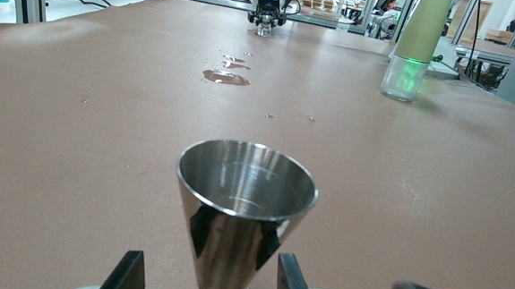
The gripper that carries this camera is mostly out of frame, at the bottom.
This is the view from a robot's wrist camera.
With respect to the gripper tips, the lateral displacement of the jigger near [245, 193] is 0.6 inches to the right.
